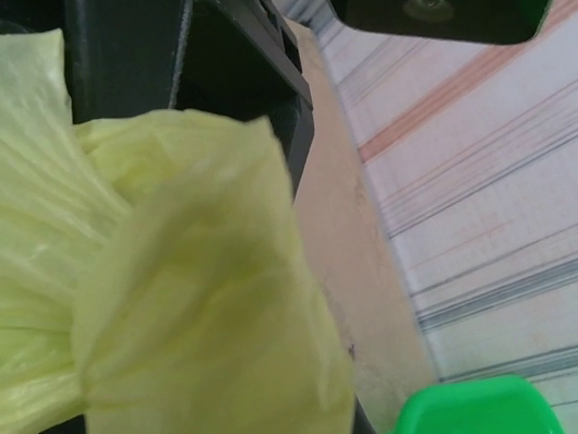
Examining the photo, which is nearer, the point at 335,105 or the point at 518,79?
the point at 518,79

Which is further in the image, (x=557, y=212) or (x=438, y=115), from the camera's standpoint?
(x=438, y=115)

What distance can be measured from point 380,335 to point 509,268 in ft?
0.556

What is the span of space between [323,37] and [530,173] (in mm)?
445

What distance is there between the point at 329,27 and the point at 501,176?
419mm

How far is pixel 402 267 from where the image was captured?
1.944 feet

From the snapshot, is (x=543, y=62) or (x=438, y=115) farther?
(x=438, y=115)

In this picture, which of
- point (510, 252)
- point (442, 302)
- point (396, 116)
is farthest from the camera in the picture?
point (396, 116)

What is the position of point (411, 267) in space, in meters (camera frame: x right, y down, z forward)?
(0.169, 0.070, 0.585)

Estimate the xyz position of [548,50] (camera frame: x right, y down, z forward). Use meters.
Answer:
(0.295, -0.190, 0.477)

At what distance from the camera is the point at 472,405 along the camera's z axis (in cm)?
39.6

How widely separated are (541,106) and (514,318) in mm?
244

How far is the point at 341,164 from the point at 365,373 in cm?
28.3

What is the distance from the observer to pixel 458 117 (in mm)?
553

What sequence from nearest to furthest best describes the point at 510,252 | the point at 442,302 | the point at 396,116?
the point at 510,252
the point at 442,302
the point at 396,116

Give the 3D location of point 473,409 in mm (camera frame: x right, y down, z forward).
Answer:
(183, 191, 417)

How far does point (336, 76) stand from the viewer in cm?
72.8

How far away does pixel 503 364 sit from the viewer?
481 mm

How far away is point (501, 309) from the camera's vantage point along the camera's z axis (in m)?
0.490

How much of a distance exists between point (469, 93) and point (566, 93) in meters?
0.114

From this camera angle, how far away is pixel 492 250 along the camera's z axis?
504 mm

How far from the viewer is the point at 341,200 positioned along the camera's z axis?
1.816 ft

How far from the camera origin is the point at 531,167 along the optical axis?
479 millimetres
